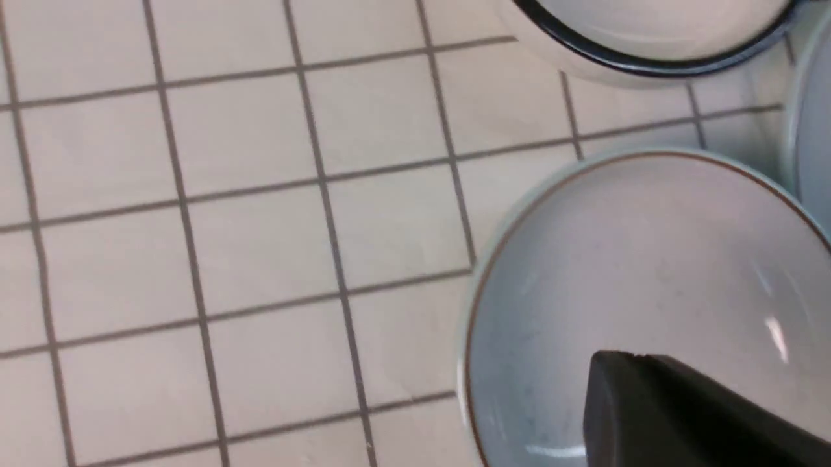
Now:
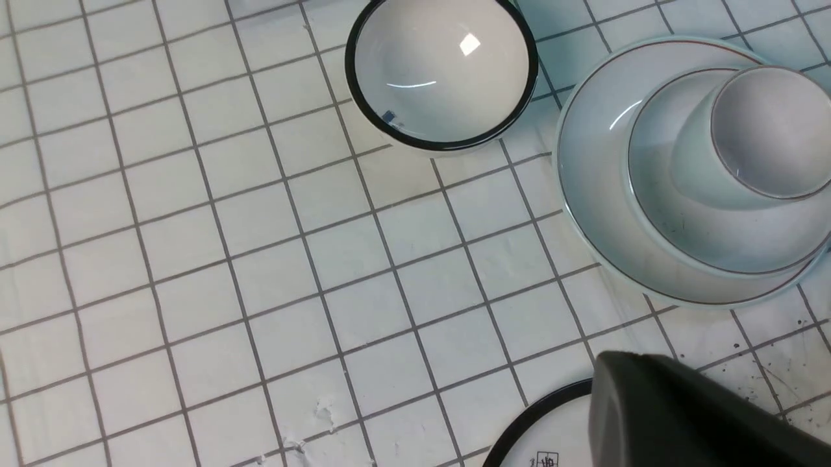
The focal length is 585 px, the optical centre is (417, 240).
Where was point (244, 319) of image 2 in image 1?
[200, 320]
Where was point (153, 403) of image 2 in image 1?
[16, 448]
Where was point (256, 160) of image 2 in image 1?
[253, 26]
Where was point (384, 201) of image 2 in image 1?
[473, 143]
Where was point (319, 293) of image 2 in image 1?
[341, 293]
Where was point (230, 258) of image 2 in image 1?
[185, 200]
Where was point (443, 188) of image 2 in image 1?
[575, 138]
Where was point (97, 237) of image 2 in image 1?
out of view
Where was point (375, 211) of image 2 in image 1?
[455, 159]
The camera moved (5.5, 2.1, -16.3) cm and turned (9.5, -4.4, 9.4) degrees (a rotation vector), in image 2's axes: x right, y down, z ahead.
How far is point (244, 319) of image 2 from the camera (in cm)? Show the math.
Match in image 1: (200, 320)
Lens distortion: small
With the camera's turn undone = (200, 320) rotated by (-9.5, 4.4, -9.4) degrees = (266, 450)
Disparity in y = 450 − 319 = 131 px
Pixels from centre = 450 − 240 = 210 px
Depth = (focal length × move down − pixels from centre × move ahead) ÷ disparity = (585 × 2.1 − 210 × (-16.3)) ÷ 131 = (1228.5 − (-3423)) ÷ 131 = 4651.5 ÷ 131 = 35.5 cm
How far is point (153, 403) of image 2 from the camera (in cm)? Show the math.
Match in image 1: (16, 448)
Lens distortion: small
With the camera's turn undone = (16, 448) rotated by (-9.5, 4.4, -9.4) degrees = (96, 615)
Disparity in y = 615 − 403 = 212 px
Pixels from centre = 615 − 240 = 375 px
Depth = (focal length × move down − pixels from centre × move ahead) ÷ disparity = (585 × 2.1 − 375 × (-16.3)) ÷ 212 = (1228.5 − (-6112.5)) ÷ 212 = 7341 ÷ 212 = 34.6 cm
